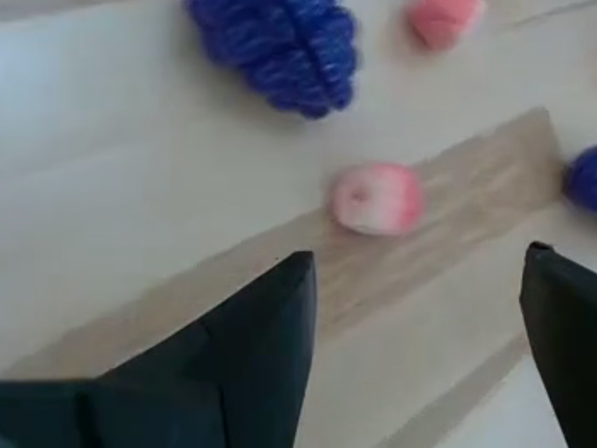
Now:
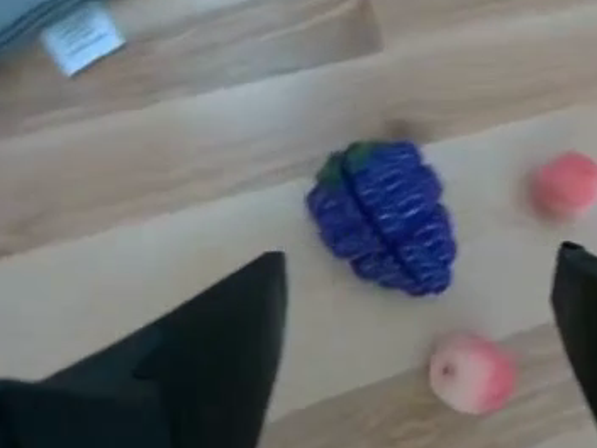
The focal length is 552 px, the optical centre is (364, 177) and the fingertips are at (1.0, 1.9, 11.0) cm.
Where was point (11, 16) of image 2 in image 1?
out of view
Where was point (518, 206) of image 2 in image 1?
[396, 38]
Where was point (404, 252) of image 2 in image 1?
[315, 45]
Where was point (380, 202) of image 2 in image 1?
out of view
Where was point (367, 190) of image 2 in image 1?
out of view
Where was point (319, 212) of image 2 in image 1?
[207, 2]
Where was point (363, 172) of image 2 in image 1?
out of view
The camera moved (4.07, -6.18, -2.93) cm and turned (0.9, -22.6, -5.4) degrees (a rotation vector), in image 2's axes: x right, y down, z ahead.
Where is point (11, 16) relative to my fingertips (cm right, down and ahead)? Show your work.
Same point in image 1: out of view, so can't triangulate
Depth by eye ≈ 19.5 cm
Right of the camera ≈ -12.7 cm
Down from the camera ≈ -5.8 cm
Offset = (right, down, depth) - fingertips = (-12.7, -5.8, 19.5) - (1.0, 1.9, 11.0) = (-13.7, -7.7, 8.5) cm
Between the fingers? no
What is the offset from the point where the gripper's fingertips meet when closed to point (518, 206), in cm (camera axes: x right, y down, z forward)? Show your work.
Same point in image 1: (396, 38)
Lens distortion: small
With the camera's turn undone = (396, 38) rotated by (-0.9, 22.6, 5.4) degrees = (646, 47)
Disparity in y = 47 - 206 = -159 px
Pixels from centre = 47 - 177 = -130 px
Depth = (focal length × move down - pixels from centre × move ahead) / disparity = (552 × (-6.18) - (-130) × (-2.93)) / (-159) = (-3411.36 - 380.9) / (-159) = -3792.26 / (-159) = 23.9 cm
Right of the camera = (x - centre x) × depth / focal length = (518 - 364) × 23.9 / 552 = 6.7 cm
Down from the camera = (y - centre y) × depth / focal length = (206 - 177) × 23.9 / 552 = 1.3 cm
Offset = (right, down, depth) - fingertips = (6.7, 1.3, 23.9) - (1.0, 1.9, 11.0) = (5.7, -0.6, 12.9) cm
Between the fingers? no
